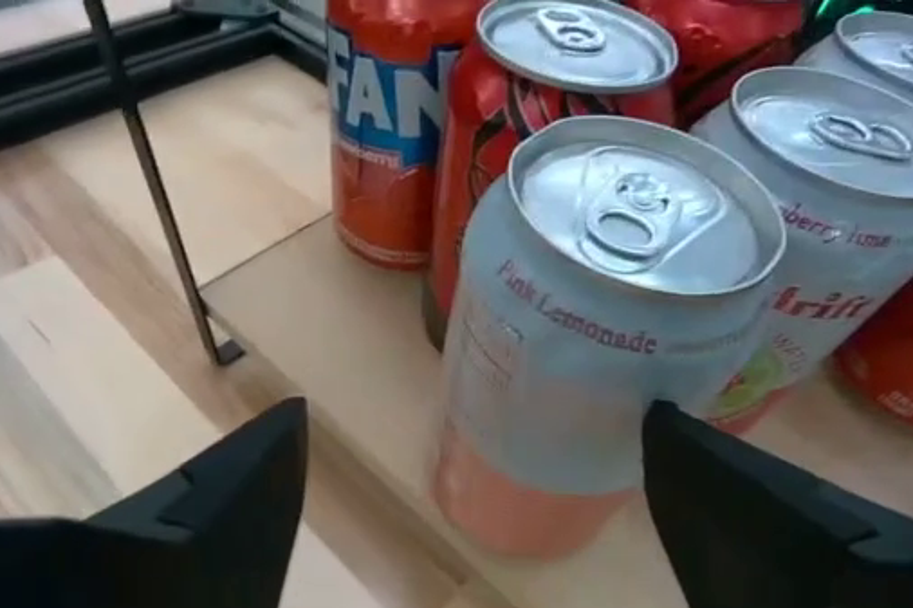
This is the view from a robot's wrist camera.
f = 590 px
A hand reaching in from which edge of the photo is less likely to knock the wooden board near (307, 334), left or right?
right
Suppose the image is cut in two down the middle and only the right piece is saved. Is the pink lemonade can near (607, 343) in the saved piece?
yes
